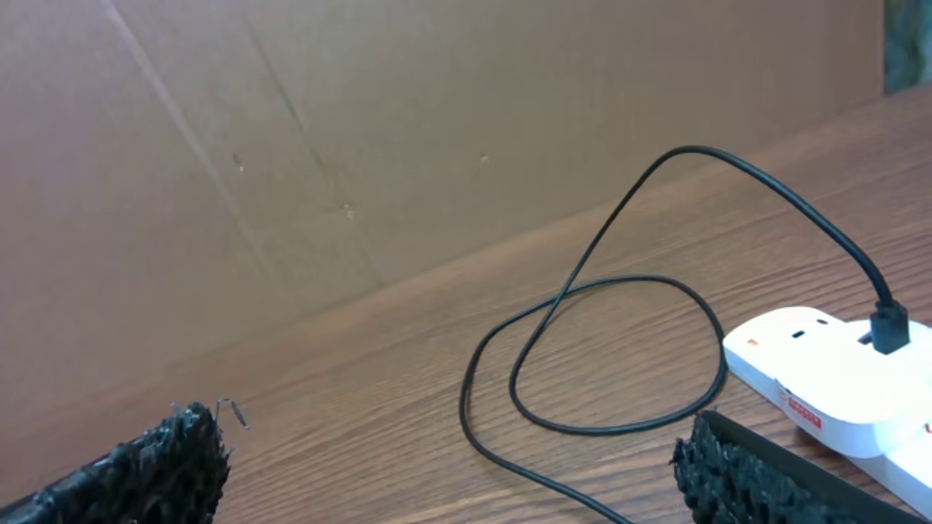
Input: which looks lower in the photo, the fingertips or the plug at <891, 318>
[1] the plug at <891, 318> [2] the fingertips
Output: 2
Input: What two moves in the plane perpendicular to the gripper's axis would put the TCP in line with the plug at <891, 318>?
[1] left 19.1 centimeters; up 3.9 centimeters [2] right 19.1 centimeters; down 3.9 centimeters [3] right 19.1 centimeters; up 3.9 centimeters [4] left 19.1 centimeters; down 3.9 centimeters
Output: 2
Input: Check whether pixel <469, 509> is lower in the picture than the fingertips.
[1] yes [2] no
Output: 1
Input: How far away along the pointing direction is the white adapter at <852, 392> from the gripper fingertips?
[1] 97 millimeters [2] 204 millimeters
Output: 1
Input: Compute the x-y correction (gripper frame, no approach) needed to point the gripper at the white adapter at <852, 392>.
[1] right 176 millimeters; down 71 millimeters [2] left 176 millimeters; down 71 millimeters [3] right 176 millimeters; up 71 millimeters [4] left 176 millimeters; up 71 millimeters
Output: 1
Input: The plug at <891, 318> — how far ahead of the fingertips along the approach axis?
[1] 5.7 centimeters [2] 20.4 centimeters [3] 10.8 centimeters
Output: 3
